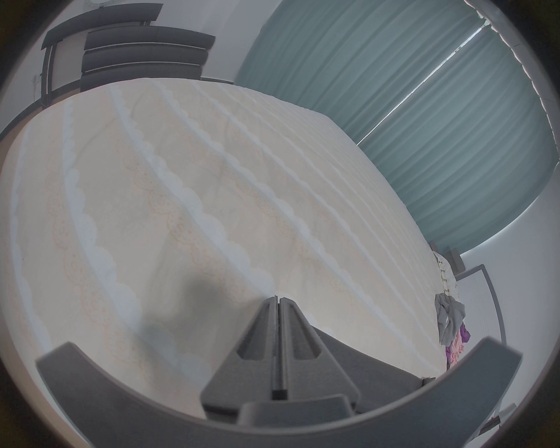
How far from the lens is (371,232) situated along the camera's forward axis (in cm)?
28.1

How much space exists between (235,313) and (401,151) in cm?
164.0

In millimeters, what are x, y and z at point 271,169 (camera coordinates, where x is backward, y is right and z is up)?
(-196, -12, 73)

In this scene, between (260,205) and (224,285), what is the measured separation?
84 mm

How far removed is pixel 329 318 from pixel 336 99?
1.695m

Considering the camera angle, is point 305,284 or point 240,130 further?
point 240,130

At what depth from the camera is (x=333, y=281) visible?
0.523ft

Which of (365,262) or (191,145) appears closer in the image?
(191,145)

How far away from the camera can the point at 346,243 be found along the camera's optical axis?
0.682 ft

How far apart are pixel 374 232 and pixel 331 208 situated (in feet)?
0.478

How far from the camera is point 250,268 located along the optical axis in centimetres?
11.6

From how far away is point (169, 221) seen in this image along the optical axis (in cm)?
9.6

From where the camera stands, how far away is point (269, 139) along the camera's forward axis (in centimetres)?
24.1

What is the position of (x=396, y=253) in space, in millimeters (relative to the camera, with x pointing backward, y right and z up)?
(-323, 296, -74)

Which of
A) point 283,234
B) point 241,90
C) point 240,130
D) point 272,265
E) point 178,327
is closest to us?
point 178,327

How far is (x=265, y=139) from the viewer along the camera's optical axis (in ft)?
0.773

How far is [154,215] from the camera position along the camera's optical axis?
0.090 metres

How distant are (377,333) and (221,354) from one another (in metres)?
0.203

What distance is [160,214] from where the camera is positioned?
0.093 meters

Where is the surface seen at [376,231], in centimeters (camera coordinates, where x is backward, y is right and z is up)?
(-30.1, 21.4, -1.7)

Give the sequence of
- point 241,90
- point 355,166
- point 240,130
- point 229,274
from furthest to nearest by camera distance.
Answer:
1. point 355,166
2. point 241,90
3. point 240,130
4. point 229,274

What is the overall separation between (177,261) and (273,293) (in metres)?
0.075
